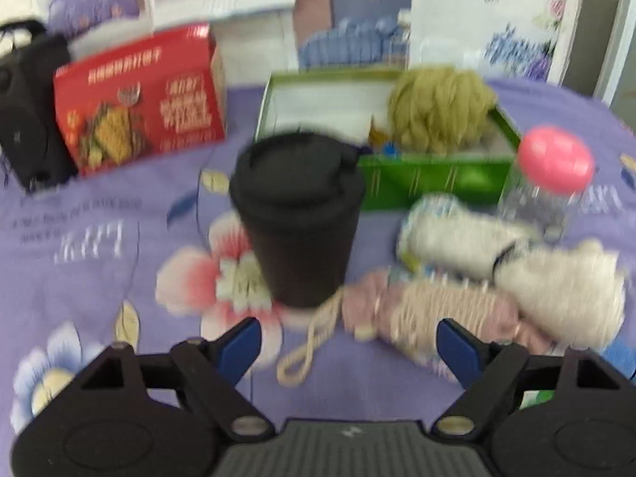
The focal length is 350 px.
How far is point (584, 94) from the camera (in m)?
0.620
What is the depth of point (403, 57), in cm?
50.4
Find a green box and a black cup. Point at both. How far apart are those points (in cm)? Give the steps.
Green box: pixel (337, 102), depth ≈ 46.9 cm
Black cup: pixel (297, 187), depth ≈ 19.0 cm
Difference across the image ≈ 16.4 cm
Depth difference = 46.9 - 19.0 = 27.9 cm
Total distance = √(difference across the image² + depth difference²) = √(16.4² + 27.9²) = 32.4 cm
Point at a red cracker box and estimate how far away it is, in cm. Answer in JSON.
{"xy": [148, 96], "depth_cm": 35.4}
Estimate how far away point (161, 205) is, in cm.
34.7
